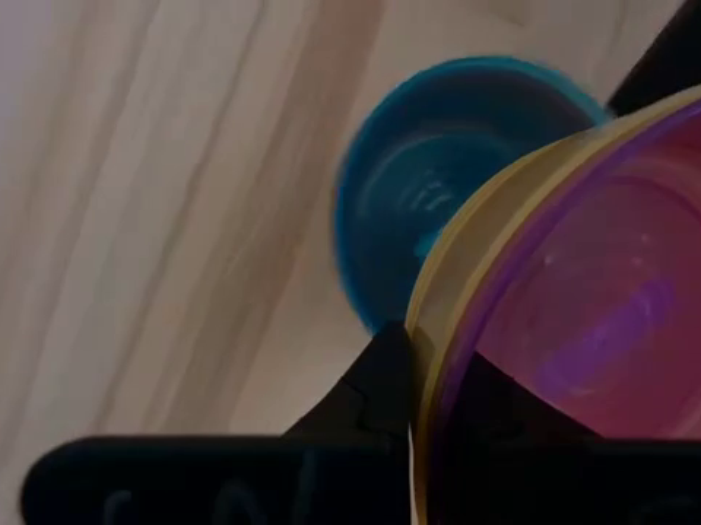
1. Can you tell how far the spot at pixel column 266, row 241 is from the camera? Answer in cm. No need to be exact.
Looking through the camera, the spot at pixel column 266, row 241 is about 21 cm away.
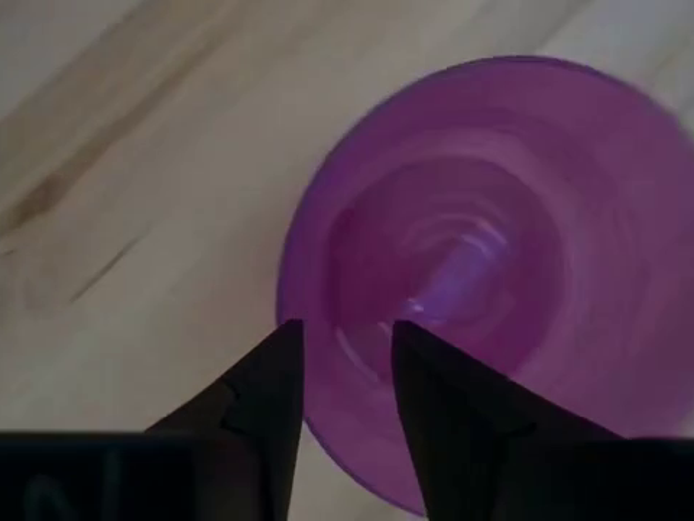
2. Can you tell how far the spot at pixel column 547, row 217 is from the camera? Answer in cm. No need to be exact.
Looking through the camera, the spot at pixel column 547, row 217 is about 16 cm away.
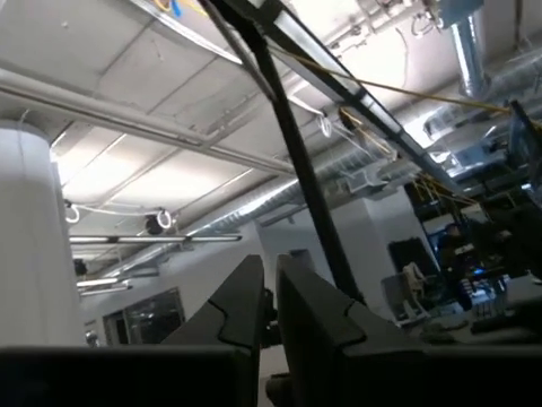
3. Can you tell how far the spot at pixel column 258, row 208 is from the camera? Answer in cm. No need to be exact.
Looking through the camera, the spot at pixel column 258, row 208 is about 562 cm away.
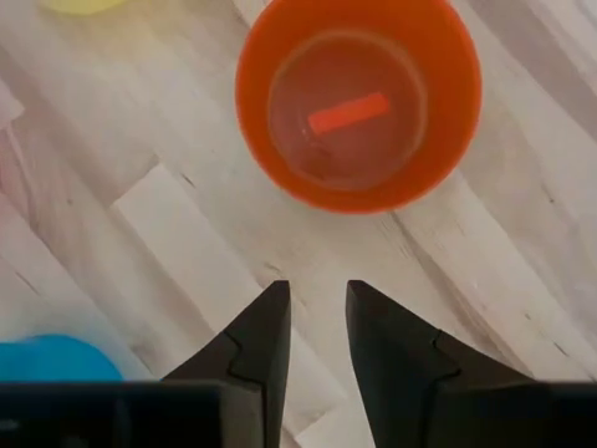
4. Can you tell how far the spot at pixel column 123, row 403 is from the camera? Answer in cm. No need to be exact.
Looking through the camera, the spot at pixel column 123, row 403 is about 3 cm away.
